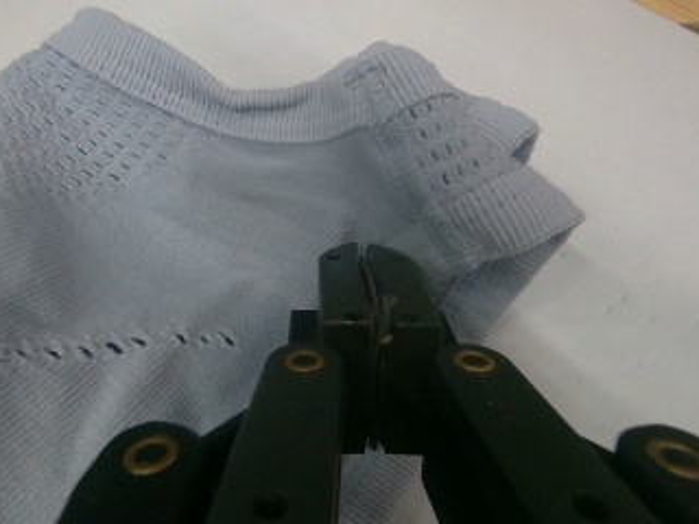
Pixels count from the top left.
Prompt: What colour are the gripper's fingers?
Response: Black

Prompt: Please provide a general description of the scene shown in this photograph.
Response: A pale blue-grey knitted garment lies on a white surface, with small openwork holes in parts of its fabric. A black two-fingered gripper with brass-coloured rings at its joints extends from the bottom of the view, with its fingers closed together over the fabric. A small area of wood is visible in the top right corner.

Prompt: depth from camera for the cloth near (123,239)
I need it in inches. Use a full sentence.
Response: The distance between the camera and the cloth near (123,239) comes out to 4.1 in.

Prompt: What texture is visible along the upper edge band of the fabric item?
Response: Fine ribbing

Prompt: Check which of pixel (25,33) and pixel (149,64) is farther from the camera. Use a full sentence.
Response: Measured from the camera, the farther of pixel (25,33) and pixel (149,64) is pixel (25,33).

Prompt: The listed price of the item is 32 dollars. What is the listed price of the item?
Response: The listed price of the item is 32 dollars.

